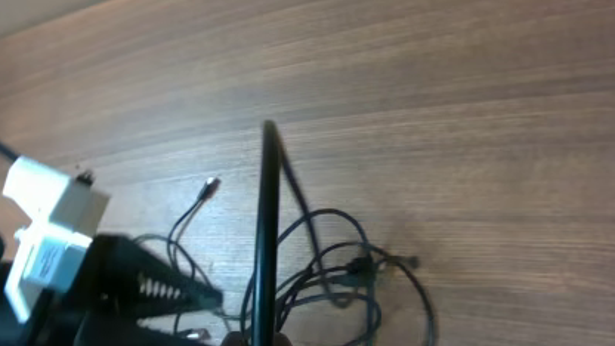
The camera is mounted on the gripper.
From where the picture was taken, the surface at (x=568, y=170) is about 37 centimetres away.
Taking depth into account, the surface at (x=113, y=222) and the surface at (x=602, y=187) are 48 centimetres apart.
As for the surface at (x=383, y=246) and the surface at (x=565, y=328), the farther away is the surface at (x=383, y=246).
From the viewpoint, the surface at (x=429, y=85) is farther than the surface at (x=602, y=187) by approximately 7 centimetres.
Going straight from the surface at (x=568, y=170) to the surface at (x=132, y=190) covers 43 centimetres.
